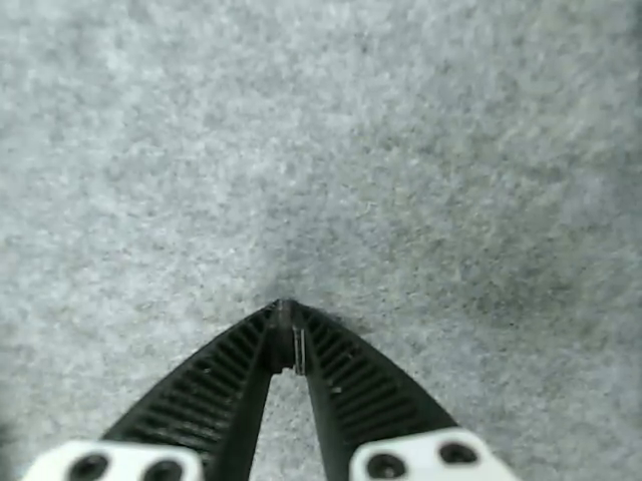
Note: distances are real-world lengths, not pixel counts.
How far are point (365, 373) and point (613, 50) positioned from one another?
0.09 m

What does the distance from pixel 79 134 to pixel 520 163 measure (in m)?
0.10

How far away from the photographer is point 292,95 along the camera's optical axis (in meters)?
0.10

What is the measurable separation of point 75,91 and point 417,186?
0.08 metres

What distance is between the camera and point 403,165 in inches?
4.14

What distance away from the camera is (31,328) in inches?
4.75

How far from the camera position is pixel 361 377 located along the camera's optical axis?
94 mm

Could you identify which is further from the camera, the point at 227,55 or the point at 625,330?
the point at 625,330

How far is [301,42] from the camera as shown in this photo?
9.7cm

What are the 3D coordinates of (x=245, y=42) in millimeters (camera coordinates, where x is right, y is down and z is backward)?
(-14, -41, -97)

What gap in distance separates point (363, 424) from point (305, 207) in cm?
5.0

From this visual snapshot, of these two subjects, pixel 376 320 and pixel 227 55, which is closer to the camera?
pixel 227 55

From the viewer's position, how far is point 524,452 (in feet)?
0.44

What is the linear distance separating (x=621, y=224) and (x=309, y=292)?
7.7 cm

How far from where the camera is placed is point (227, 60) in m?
0.10

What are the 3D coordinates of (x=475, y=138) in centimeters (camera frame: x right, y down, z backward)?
(3.7, -2.2, -10.3)

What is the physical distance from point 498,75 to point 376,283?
55 millimetres

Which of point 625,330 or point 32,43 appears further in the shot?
point 625,330

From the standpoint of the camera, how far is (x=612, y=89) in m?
0.10

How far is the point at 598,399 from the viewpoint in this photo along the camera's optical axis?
12.7 centimetres

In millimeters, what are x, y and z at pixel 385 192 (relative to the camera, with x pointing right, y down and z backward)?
(18, -10, -107)
